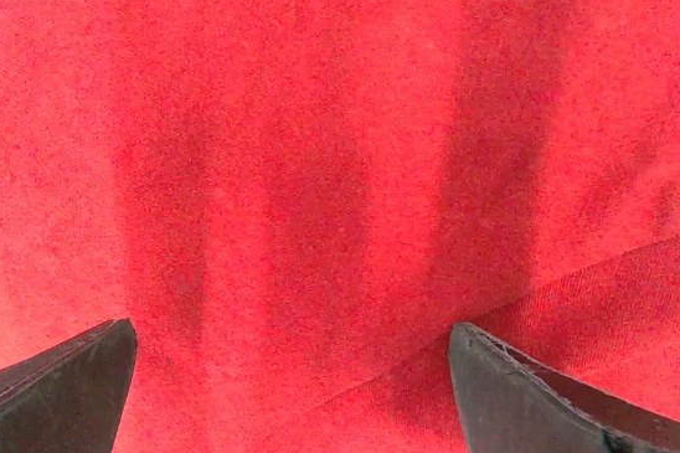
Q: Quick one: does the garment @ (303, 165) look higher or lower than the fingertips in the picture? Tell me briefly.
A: In the picture, the garment @ (303, 165) appears higher than the fingertips.
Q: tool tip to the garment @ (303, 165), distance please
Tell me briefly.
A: 4.7 centimetres in a straight line.
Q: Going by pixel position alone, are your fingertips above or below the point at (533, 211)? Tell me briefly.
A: The fingertips appear below the point at (533, 211) in the picture.
